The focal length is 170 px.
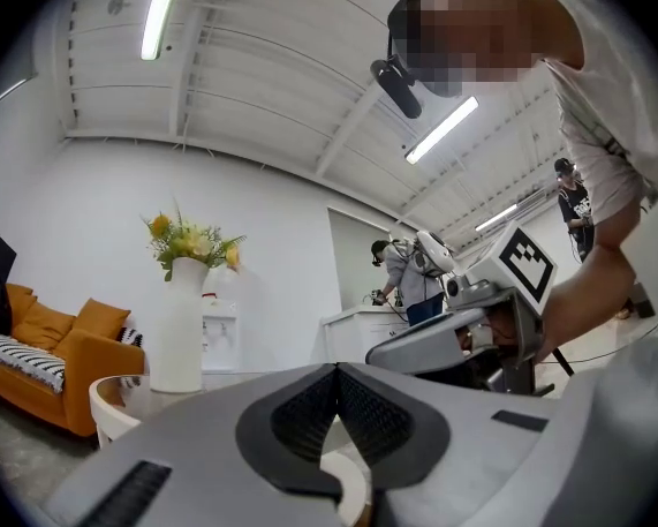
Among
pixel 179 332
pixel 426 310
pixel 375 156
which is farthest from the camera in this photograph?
pixel 375 156

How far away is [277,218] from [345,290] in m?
1.13

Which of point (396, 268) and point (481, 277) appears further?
point (396, 268)

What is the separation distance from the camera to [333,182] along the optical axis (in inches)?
97.15

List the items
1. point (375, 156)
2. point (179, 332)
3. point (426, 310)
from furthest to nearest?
point (375, 156), point (426, 310), point (179, 332)

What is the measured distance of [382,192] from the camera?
115.46 inches

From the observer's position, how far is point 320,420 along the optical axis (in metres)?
0.07

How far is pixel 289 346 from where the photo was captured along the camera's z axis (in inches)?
52.01

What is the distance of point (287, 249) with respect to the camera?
1774mm

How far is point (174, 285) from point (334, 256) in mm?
1941

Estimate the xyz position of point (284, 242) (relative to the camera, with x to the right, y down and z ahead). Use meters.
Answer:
(-0.470, -0.219, 1.793)

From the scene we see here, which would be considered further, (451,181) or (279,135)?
(451,181)

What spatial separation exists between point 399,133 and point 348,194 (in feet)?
3.80

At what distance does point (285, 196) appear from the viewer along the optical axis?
84.02 inches

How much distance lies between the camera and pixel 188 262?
28.8 cm

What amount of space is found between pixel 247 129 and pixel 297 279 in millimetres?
1971

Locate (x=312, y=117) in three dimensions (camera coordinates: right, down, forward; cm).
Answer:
(-20.5, -177.8, 177.7)

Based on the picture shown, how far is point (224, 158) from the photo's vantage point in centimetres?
191.1

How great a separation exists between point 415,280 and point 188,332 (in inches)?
53.42

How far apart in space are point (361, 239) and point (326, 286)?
1185 mm

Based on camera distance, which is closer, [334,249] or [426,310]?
[426,310]

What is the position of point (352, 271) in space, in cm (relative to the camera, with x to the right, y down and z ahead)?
(29.5, 10.3, 221.3)

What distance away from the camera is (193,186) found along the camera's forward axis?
1.51 meters
